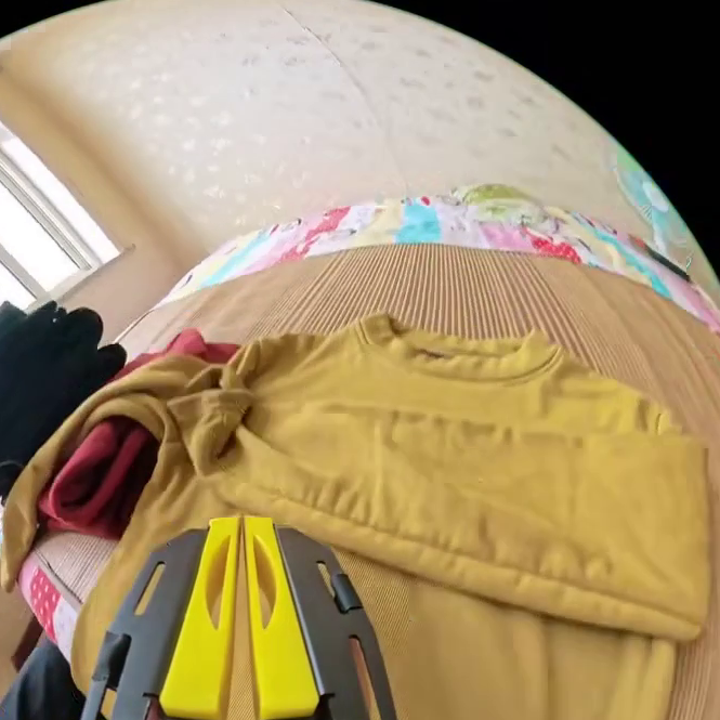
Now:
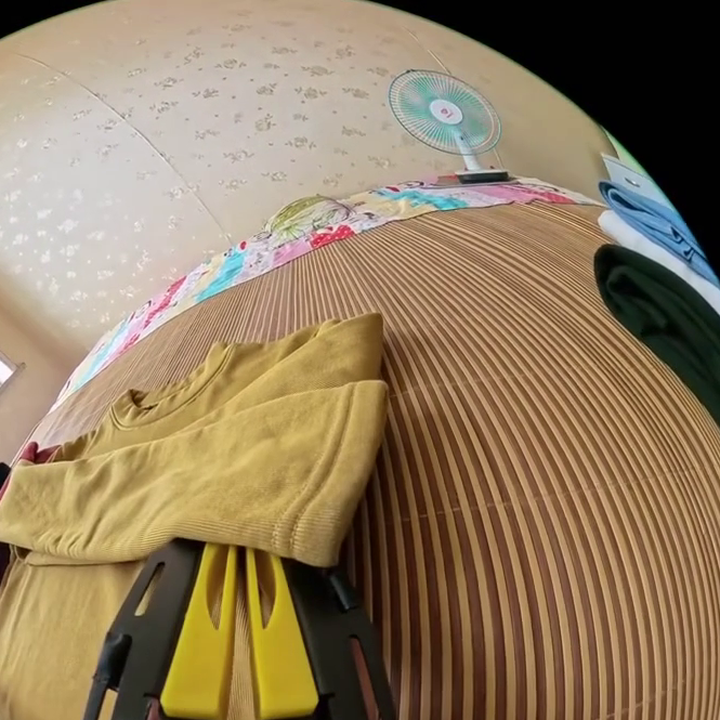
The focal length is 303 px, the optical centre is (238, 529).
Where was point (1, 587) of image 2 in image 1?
[133, 520]
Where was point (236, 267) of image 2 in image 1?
[432, 223]
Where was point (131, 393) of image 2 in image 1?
[383, 319]
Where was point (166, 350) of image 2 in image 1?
[383, 281]
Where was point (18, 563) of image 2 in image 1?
[175, 495]
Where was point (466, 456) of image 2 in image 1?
out of view
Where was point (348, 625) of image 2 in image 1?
on the gripper
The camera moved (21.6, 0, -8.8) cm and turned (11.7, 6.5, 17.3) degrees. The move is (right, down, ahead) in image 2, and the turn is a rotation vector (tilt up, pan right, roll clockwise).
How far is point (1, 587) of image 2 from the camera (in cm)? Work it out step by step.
Match in image 1: (133, 520)
Lens distortion: too large to triangulate
Depth ~ 35.5 cm
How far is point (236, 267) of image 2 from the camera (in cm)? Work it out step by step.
Match in image 1: (432, 223)
Lens distortion: too large to triangulate
Depth ~ 76.4 cm
